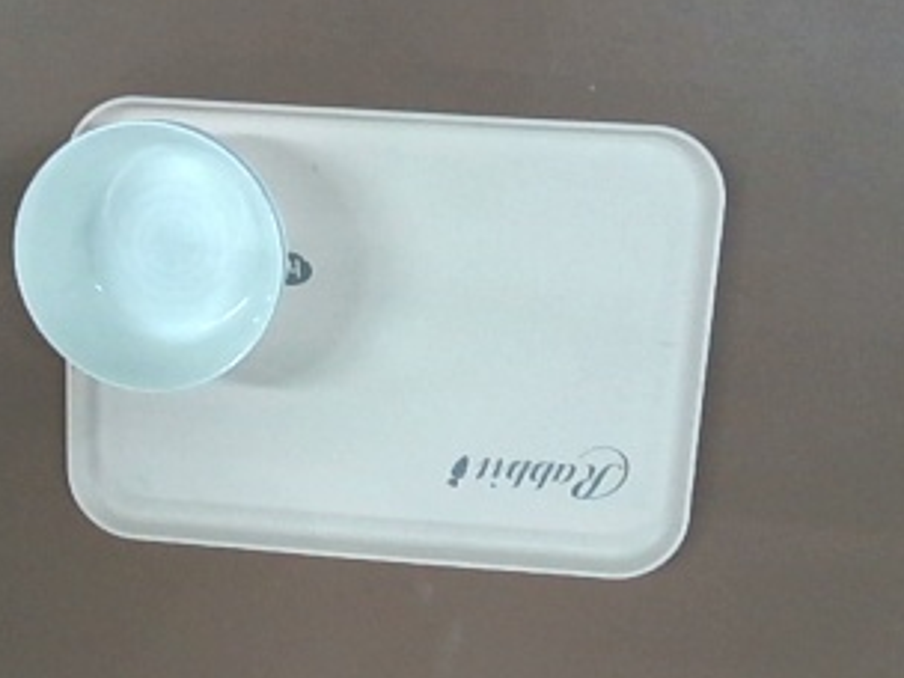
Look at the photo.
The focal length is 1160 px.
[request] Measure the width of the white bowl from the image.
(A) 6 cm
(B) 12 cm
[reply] (B) 12 cm
